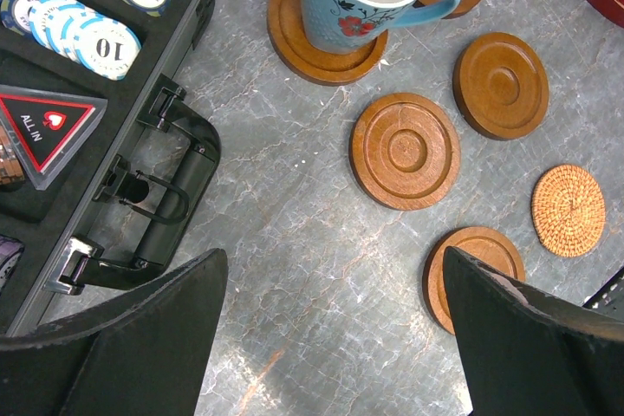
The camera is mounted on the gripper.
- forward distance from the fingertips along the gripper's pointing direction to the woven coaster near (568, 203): 18cm
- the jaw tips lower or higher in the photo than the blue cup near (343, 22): lower
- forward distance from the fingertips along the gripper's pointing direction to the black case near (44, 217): 7cm
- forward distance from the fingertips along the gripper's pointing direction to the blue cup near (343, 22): 18cm
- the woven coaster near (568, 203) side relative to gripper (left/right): right
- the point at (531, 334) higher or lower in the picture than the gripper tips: lower
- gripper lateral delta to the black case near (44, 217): left 19cm
